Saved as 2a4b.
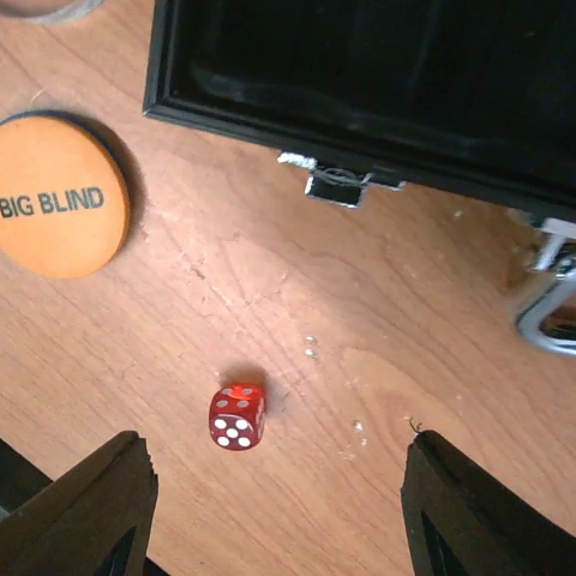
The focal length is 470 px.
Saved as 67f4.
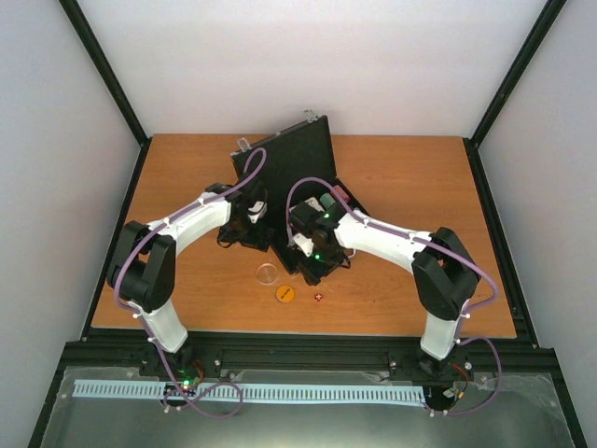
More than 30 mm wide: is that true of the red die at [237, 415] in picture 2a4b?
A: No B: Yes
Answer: A: No
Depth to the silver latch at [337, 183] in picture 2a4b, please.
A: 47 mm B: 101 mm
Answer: B: 101 mm
